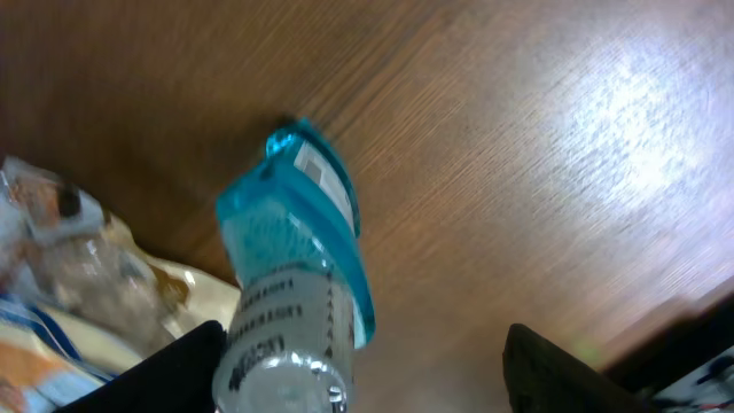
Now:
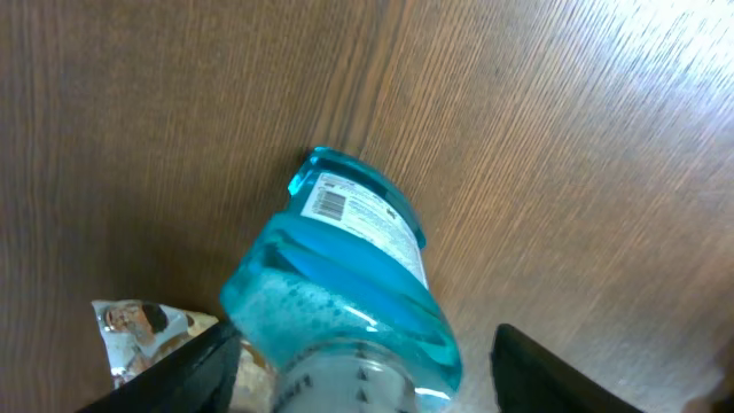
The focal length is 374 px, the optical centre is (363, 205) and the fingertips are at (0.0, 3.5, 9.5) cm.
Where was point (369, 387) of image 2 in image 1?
[333, 300]
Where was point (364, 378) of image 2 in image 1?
[330, 294]
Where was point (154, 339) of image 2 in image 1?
[55, 225]
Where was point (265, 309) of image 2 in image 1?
[258, 225]
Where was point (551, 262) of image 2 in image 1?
[442, 293]
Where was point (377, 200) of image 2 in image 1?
[340, 184]
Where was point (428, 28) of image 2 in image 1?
[432, 70]
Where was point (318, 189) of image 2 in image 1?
[302, 153]
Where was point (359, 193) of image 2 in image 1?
[330, 172]
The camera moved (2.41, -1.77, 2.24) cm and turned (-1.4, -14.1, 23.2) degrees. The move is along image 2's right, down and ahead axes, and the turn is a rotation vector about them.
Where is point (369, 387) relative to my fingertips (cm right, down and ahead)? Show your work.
Same point in image 1: (333, 300)
Lens distortion: small
Without the rotation = (333, 300) rotated by (1.4, 14.1, -23.2) degrees = (462, 278)
Disparity in y = 278 - 387 = -109 px
Pixels from centre = 278 - 205 = 73 px
Depth = (focal length * move down - pixels from centre * move ahead) / disparity = (374 * (-1.77) - 73 * 2.24) / (-109) = (-661.98 - 163.52) / (-109) = -825.5 / (-109) = 7.6 cm
Right of the camera = (x - centre x) * depth / focal length = (369 - 363) * 7.6 / 374 = 0.1 cm
Down from the camera = (y - centre y) * depth / focal length = (387 - 205) * 7.6 / 374 = 3.7 cm
Offset = (right, down, depth) - fingertips = (0.1, 3.7, 7.6) - (0.0, 3.5, 9.5) = (0.1, 0.2, -1.9) cm
Between the fingers? yes
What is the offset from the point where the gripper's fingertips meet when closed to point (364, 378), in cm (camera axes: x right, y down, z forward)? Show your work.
Same point in image 1: (330, 294)
Lens distortion: small
Without the rotation = (330, 294) rotated by (1.4, 14.1, -23.2) degrees = (457, 274)
Disparity in y = 274 - 378 = -104 px
Pixels from centre = 274 - 205 = 69 px
Depth = (focal length * move down - pixels from centre * move ahead) / disparity = (374 * (-1.77) - 69 * 2.24) / (-104) = (-661.98 - 154.56) / (-104) = -816.54 / (-104) = 7.9 cm
Right of the camera = (x - centre x) * depth / focal length = (364 - 363) * 7.9 / 374 = 0.0 cm
Down from the camera = (y - centre y) * depth / focal length = (378 - 205) * 7.9 / 374 = 3.7 cm
Offset = (right, down, depth) - fingertips = (0.0, 3.7, 7.9) - (0.0, 3.5, 9.5) = (0.0, 0.2, -1.6) cm
Between the fingers? yes
